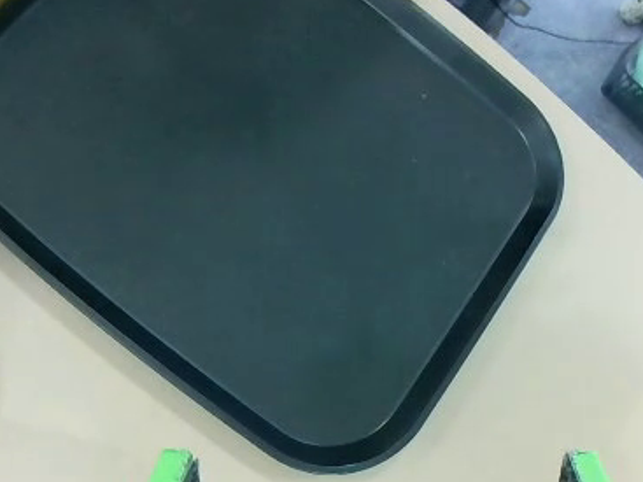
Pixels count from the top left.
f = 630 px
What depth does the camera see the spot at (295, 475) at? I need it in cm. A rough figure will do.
32 centimeters.
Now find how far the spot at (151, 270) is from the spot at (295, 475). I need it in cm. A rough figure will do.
13 centimeters.
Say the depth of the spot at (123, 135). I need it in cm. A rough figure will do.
34 centimeters.
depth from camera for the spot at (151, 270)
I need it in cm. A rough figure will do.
33 centimeters.
